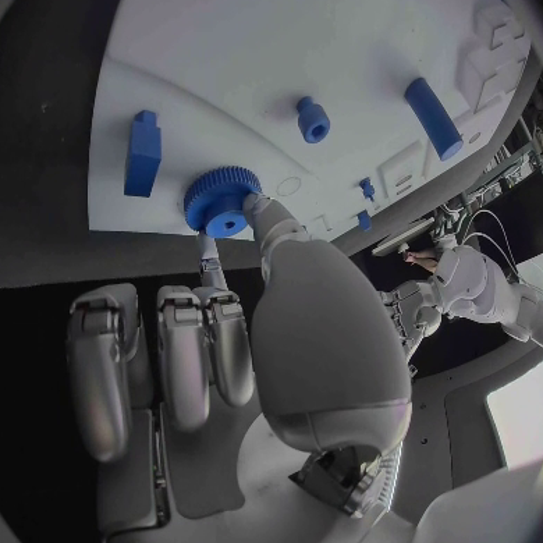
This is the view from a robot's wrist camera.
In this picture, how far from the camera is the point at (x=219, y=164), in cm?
10 centimetres

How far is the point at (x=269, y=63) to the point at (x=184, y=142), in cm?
5 centimetres

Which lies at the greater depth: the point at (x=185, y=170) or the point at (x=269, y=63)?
the point at (x=185, y=170)

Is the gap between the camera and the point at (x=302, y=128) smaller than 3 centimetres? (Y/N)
N

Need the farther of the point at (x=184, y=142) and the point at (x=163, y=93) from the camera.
the point at (x=184, y=142)

